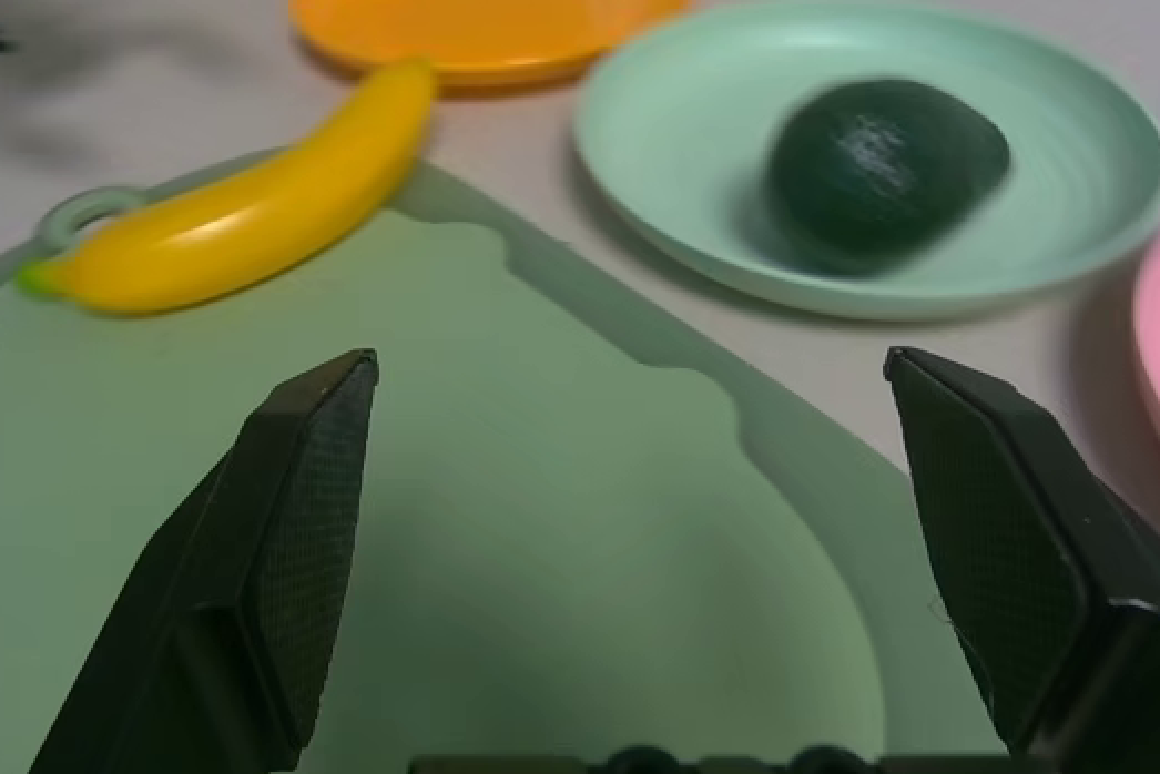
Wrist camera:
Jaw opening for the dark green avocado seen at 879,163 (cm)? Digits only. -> 6
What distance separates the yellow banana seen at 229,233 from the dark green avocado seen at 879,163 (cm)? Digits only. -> 19
